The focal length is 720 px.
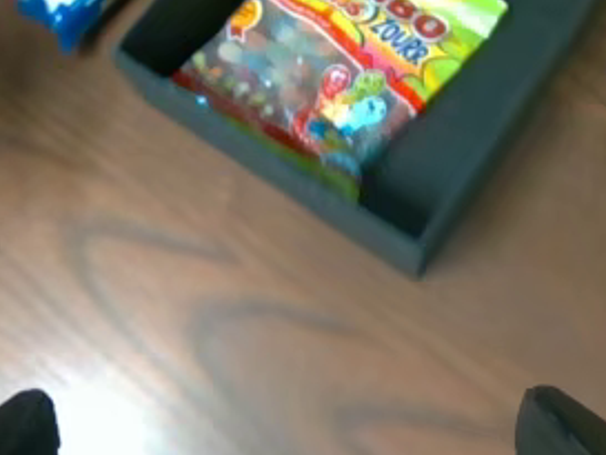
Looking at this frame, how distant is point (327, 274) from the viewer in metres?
0.419

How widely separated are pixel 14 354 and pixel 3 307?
0.030 meters

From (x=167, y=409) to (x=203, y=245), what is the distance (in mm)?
96

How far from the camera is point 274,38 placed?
1.411 feet

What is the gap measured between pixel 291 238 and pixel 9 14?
25.8 centimetres

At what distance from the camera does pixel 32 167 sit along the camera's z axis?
456mm

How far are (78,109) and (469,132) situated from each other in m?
0.248

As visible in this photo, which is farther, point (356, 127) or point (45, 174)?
point (45, 174)

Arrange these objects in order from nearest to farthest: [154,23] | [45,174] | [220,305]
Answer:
[154,23], [220,305], [45,174]

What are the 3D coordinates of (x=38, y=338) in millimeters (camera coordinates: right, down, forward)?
(-158, 66, 429)

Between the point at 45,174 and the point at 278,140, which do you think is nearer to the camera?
the point at 278,140

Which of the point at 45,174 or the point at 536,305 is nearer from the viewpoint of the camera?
the point at 536,305

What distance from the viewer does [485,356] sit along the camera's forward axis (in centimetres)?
39.9

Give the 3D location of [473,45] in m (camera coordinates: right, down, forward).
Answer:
(0.102, -0.110, 0.430)

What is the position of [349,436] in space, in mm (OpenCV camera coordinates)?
(25, 112, 397)

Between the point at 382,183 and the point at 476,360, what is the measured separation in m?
0.111

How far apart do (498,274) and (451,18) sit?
15.7cm

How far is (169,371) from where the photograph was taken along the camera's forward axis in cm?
41.6

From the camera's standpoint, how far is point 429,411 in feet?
1.298

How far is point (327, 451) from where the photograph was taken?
0.396m

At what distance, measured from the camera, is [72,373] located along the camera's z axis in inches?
16.60

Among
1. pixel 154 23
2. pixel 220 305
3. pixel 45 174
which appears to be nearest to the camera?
pixel 154 23

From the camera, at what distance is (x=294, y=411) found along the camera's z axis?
0.403 metres
